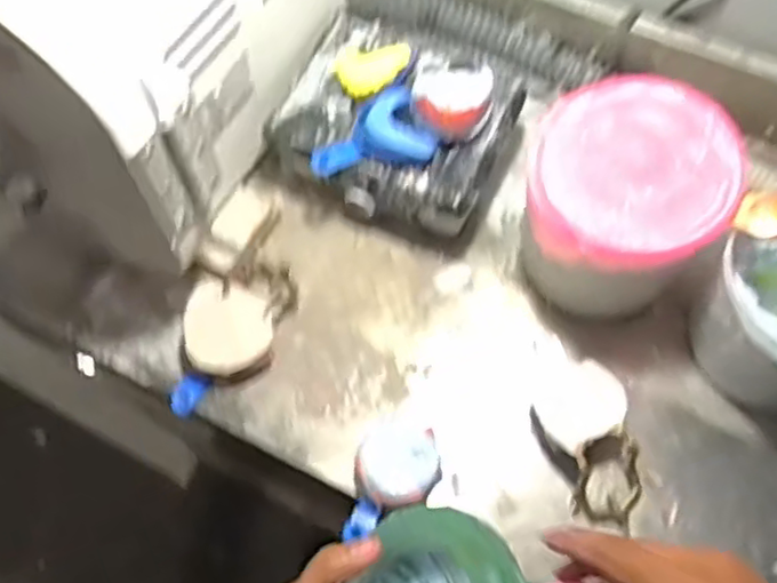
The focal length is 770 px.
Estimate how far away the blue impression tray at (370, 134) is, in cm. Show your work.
Edges: (311, 172), (414, 111)
Real span ≈ 10.9 cm
Span in pixels = √((414 - 311)² + (172 - 111)²) = 120 px
Distance from the camera = focal length × real span / span in pixels = 770 × 10.9 / 120 = 69.9 cm
